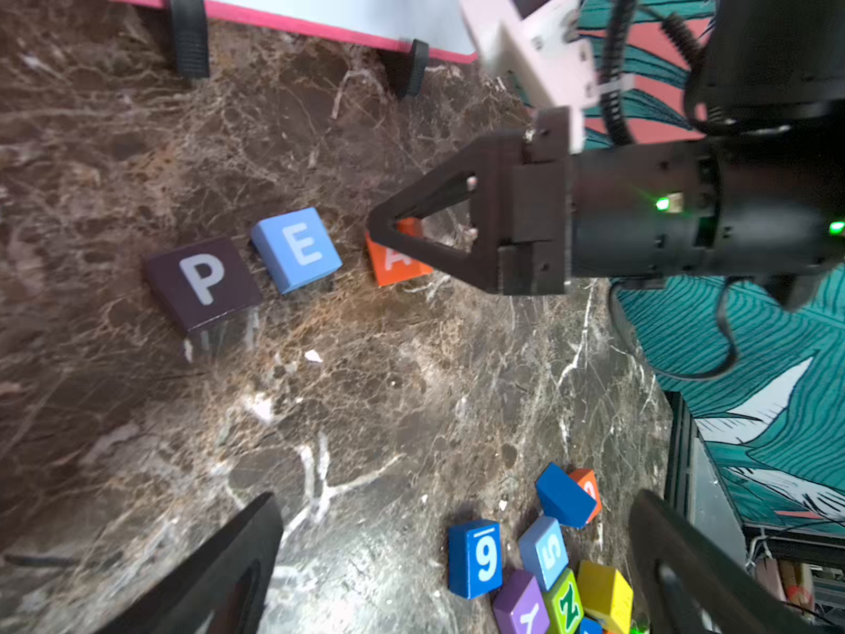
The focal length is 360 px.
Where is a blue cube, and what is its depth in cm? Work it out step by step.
Location: (291, 239)
Edges: (264, 262), (327, 231)
Size in the image = sqrt((327 - 264)^2 + (262 - 231)^2) = 70 px
Real size ≈ 3.1 cm
Distance from the camera = focal length * real size / size in the image = 360 * 3.1 / 70 = 15.9 cm
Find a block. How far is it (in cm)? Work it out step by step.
Location: (474, 538)
Edges: (448, 559), (501, 558)
Size in the image = sqrt((501 - 448)^2 + (559 - 558)^2) = 53 px
Real size ≈ 3.1 cm
Distance from the camera = focal length * real size / size in the image = 360 * 3.1 / 53 = 21.1 cm
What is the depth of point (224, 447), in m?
0.140
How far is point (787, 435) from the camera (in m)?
0.491
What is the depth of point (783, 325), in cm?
42.3
